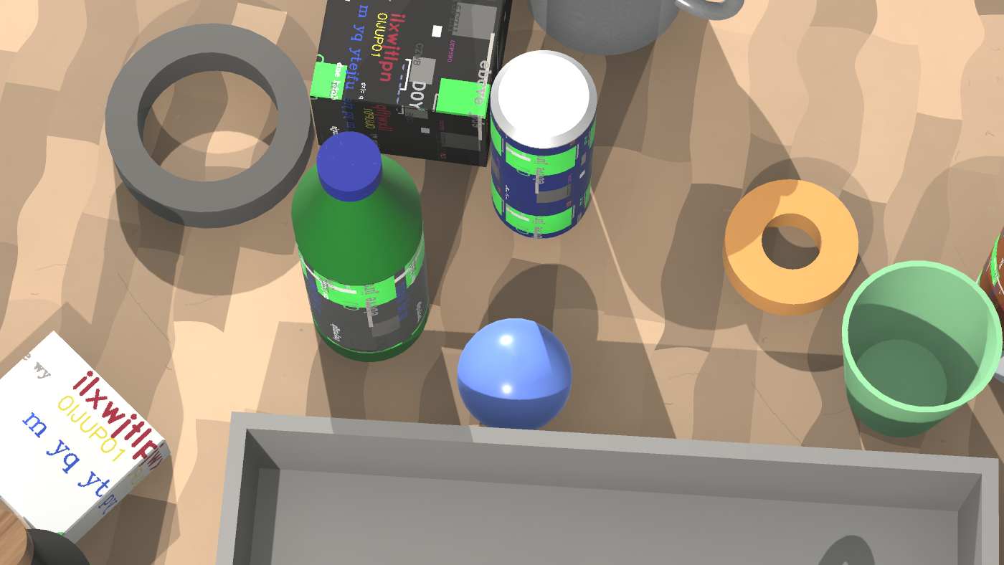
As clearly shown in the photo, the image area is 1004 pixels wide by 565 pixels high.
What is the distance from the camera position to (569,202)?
4.454 ft

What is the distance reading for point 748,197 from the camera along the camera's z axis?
138.8cm

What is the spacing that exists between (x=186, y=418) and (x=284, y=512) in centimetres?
7.4

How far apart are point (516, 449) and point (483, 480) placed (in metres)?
0.06

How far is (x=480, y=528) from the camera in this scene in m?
1.34

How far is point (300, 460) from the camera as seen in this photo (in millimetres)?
1336

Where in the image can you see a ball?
(514, 375)

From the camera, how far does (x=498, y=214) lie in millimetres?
1397

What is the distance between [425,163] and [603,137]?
9.8cm

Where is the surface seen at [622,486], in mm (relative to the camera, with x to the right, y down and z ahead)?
(62, 105, 1342)

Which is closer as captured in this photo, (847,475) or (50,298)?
(847,475)

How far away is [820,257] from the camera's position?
4.517ft

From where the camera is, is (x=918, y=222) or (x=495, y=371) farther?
(x=918, y=222)

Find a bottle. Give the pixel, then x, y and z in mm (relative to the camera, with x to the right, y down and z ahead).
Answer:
(361, 249), at (-67, -16, 1236)

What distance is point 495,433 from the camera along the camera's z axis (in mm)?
1286

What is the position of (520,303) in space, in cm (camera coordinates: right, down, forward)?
(1.0, 1.1, 138.8)

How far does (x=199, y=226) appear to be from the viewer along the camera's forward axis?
1402 mm

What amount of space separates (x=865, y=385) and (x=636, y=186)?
0.641ft
